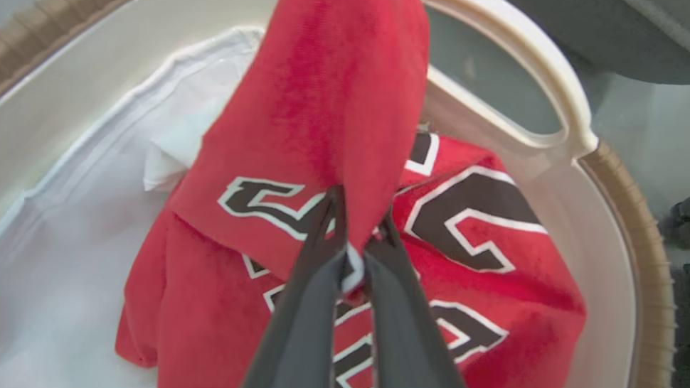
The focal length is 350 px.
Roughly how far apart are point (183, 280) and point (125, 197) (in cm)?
5.1

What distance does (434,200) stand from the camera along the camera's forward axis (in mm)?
126

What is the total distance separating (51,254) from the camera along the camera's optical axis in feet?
0.425

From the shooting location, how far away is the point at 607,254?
0.143 metres

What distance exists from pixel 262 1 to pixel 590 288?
180mm

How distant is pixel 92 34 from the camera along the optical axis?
10.3 cm

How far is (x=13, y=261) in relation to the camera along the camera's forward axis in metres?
0.118

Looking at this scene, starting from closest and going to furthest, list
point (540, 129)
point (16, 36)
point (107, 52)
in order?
1. point (16, 36)
2. point (107, 52)
3. point (540, 129)

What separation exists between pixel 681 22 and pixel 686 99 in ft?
0.771

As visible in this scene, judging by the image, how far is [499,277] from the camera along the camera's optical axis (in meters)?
0.128

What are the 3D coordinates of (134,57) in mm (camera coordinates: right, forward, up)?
(-76, 121, 49)

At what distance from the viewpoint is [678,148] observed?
36.3 cm

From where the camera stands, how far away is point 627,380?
12.3 centimetres

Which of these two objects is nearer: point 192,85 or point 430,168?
point 430,168

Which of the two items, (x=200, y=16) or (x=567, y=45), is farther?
(x=567, y=45)

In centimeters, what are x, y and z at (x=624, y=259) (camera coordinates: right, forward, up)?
(11.1, 13.7, -2.6)

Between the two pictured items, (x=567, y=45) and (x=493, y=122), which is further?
(x=567, y=45)

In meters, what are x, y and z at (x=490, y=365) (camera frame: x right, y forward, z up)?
(0.052, 0.127, -0.062)

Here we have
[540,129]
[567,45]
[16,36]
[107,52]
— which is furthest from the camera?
[567,45]

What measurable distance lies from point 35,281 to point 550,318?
0.618 feet

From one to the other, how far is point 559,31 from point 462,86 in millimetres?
220

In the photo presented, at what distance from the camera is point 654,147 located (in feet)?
1.161

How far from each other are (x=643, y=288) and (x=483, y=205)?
71mm
